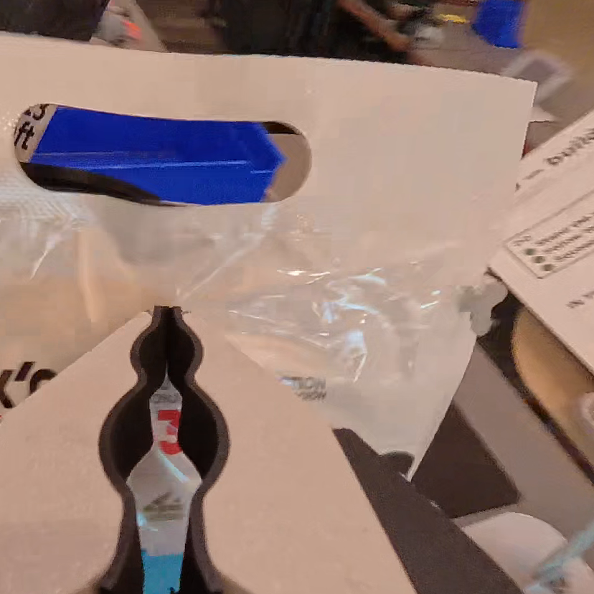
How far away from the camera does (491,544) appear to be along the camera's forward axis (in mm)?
409

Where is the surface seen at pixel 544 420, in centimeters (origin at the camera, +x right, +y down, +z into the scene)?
(22.2, 12.6, 61.2)

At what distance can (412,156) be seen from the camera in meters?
0.159

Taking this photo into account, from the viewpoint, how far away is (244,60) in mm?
136

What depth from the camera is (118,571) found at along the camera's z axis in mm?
64

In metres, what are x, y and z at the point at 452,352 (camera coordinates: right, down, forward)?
(0.042, 0.018, 0.185)

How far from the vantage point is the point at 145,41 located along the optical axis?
1.413 metres

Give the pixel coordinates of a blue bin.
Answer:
(160,158)

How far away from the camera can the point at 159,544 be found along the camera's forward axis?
153 mm

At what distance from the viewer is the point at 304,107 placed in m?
0.143

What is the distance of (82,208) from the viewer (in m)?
0.128
